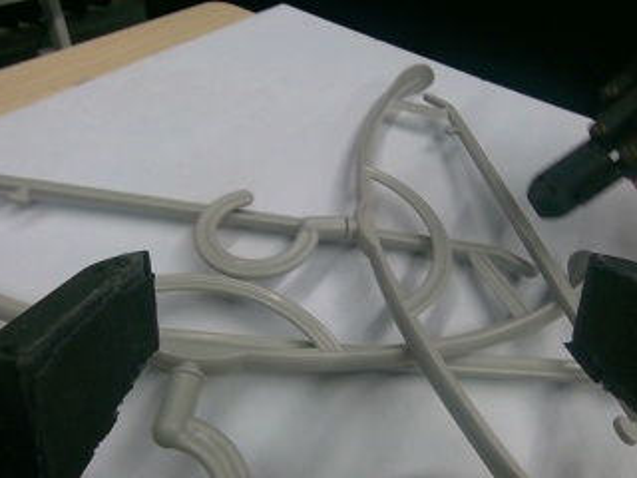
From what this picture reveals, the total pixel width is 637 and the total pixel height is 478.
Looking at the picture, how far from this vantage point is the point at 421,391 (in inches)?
7.98

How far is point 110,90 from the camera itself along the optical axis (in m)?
0.343

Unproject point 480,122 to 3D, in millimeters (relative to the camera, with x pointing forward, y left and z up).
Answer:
(383, -145, 104)

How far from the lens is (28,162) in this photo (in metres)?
0.277

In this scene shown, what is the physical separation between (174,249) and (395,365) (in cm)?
13.5

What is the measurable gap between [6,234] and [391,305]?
0.210 metres

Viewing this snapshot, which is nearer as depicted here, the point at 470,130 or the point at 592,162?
the point at 592,162

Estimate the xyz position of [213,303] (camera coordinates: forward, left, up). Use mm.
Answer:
(222, 53, -33)

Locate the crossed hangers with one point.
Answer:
(373, 299)

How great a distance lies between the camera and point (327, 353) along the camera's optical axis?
18.7 cm

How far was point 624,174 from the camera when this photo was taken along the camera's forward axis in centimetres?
20.2

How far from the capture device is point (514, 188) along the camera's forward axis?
1.055ft

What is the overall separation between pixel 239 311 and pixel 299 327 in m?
0.039

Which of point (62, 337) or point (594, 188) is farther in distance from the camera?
point (594, 188)

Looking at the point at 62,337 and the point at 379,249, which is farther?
the point at 379,249

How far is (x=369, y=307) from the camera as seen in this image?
0.763 feet

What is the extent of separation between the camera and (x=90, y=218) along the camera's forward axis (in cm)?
25.2

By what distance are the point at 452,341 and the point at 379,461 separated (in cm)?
6.6
